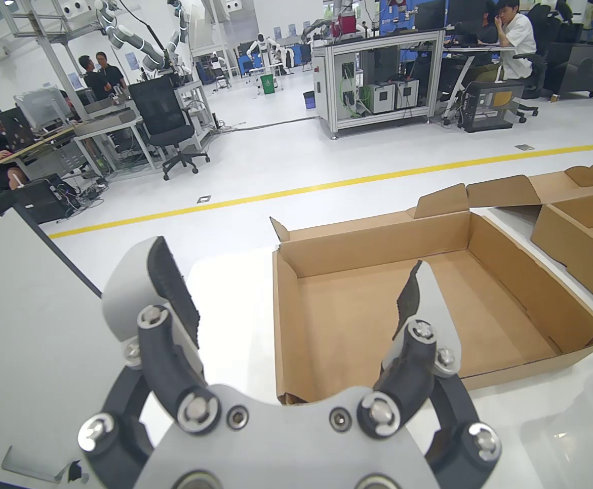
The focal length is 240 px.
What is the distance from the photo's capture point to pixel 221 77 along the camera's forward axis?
5.916 meters

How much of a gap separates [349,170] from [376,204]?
0.627 meters

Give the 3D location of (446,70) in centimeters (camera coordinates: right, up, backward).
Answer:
(174.4, 202.3, -276.2)

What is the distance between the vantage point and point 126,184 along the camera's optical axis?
2975 mm

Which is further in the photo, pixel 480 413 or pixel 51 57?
pixel 51 57

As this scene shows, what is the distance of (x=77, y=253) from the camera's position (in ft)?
6.489

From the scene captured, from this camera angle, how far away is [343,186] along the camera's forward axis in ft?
6.886

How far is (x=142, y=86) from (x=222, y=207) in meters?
1.818

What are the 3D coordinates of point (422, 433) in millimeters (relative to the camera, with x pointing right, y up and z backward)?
(123, -184, -225)

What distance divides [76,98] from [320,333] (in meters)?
5.345

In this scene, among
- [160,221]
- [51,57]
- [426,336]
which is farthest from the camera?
[51,57]

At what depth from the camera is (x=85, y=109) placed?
349.8 centimetres

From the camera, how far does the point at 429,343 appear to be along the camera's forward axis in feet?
0.264

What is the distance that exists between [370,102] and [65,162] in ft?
13.084

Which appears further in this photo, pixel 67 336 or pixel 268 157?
pixel 268 157

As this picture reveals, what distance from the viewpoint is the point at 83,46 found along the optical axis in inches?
156.33

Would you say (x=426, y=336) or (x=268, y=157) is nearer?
(x=426, y=336)

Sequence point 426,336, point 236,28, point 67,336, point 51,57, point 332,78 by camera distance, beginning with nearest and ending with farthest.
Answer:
point 426,336 → point 67,336 → point 332,78 → point 51,57 → point 236,28

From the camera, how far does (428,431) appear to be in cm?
22.5

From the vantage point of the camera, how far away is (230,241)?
1763 millimetres

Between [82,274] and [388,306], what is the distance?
0.619 meters

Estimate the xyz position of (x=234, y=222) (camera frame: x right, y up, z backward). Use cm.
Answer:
(-49.7, 17.8, -194.1)

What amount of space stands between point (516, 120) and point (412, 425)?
146.77 inches
